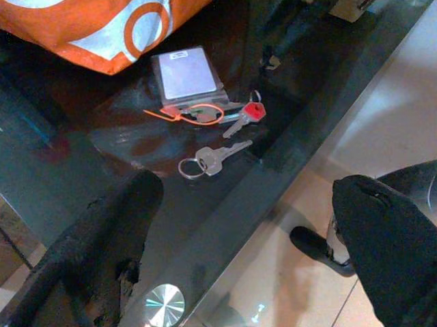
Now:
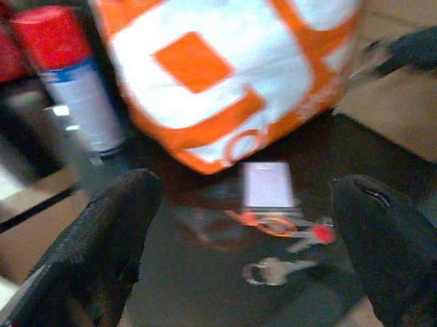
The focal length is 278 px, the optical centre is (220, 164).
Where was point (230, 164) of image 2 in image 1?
[135, 58]
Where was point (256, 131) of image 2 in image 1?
[154, 5]
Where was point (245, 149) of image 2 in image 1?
[148, 35]
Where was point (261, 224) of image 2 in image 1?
[187, 115]
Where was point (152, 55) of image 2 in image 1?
out of view
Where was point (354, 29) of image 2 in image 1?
out of view
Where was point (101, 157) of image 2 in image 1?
out of view
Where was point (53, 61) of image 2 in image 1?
out of view
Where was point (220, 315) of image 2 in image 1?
[160, 219]
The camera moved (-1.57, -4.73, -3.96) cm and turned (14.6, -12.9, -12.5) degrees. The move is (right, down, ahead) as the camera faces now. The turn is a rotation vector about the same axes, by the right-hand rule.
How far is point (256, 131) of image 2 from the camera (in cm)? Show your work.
In image 1: (154, 5)
Lens distortion: small
Without the rotation = (154, 5) rotated by (-14.6, 12.9, 12.5) degrees = (245, 87)
Disparity in y = 87 - 131 = -44 px
Pixels from centre = 87 - 164 = -77 px
Depth = (focal length * move down - pixels from centre * move ahead) / disparity = (278 * (-4.73) - (-77) * (-3.96)) / (-44) = (-1314.94 - 304.92) / (-44) = -1619.86 / (-44) = 36.8 cm
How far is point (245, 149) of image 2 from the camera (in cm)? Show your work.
In image 1: (148, 35)
Lens distortion: small
Without the rotation = (148, 35) rotated by (-14.6, 12.9, 12.5) degrees = (234, 110)
Disparity in y = 110 - 149 = -39 px
Pixels from centre = 110 - 164 = -54 px
Depth = (focal length * move down - pixels from centre * move ahead) / disparity = (278 * (-4.73) - (-54) * (-3.96)) / (-39) = (-1314.94 - 213.84) / (-39) = -1528.78 / (-39) = 39.2 cm
